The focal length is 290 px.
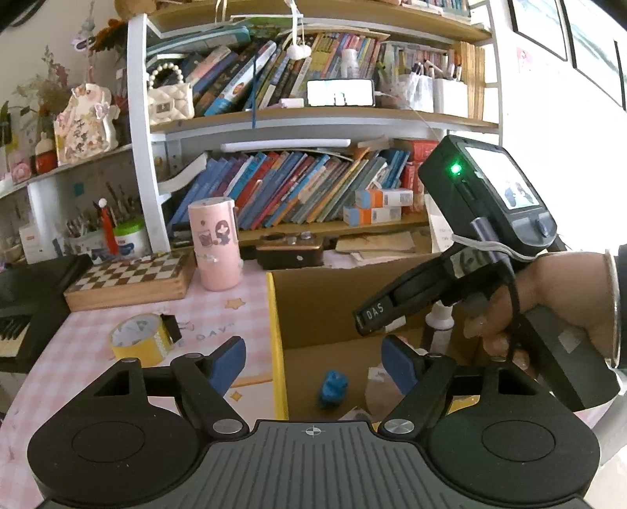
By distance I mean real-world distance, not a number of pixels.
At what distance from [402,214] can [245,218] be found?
1.352 ft

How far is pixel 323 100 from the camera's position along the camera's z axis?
0.589 m

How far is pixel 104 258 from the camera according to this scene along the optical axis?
0.659m

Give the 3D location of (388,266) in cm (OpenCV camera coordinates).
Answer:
(8.9, -0.4, 34.8)

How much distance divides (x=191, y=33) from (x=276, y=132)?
35.6cm

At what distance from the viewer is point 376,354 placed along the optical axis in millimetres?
363

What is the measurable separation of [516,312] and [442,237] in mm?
479

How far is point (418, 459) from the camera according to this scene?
0.157ft

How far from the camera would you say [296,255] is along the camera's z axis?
0.576 m

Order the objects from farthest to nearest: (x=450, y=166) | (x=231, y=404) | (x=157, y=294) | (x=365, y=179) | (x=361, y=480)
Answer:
(x=365, y=179) > (x=157, y=294) > (x=231, y=404) > (x=450, y=166) > (x=361, y=480)

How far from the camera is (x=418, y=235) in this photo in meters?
0.720

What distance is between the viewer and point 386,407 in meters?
0.244

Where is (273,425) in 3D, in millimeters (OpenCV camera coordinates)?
(-10, 36, 60)

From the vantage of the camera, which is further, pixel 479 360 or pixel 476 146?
pixel 479 360

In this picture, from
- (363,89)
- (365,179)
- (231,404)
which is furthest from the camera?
(365,179)

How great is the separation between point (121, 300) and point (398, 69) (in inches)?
31.30

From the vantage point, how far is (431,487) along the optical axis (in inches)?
1.56

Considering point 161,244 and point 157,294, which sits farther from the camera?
point 161,244

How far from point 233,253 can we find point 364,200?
0.354m

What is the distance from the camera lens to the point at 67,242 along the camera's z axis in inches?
26.20

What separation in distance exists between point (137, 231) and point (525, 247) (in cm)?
77.5

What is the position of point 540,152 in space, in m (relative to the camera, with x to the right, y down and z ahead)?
(1.112, -0.579, 1.038)
